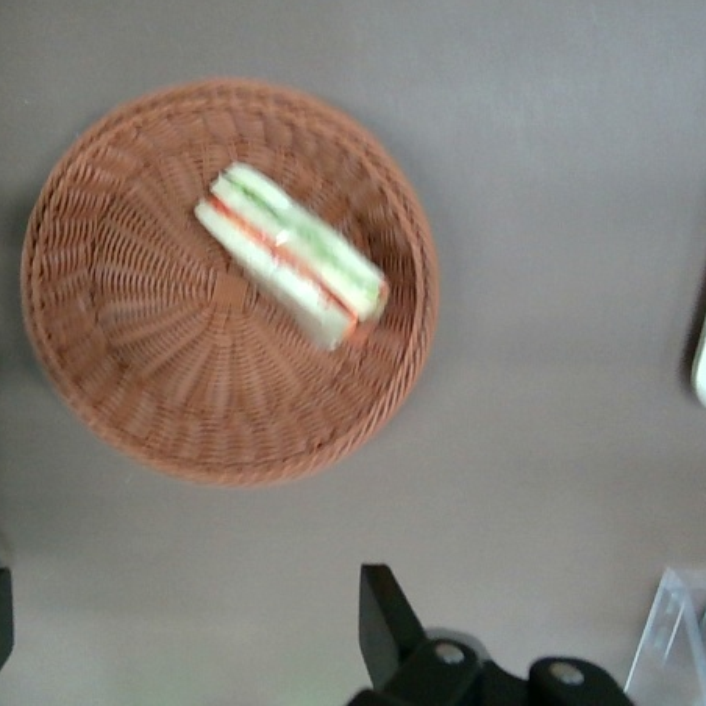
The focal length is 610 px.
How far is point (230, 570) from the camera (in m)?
0.567
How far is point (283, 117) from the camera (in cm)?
38.7
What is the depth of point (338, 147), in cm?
39.5
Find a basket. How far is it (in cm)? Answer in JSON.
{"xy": [178, 361], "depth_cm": 48.0}
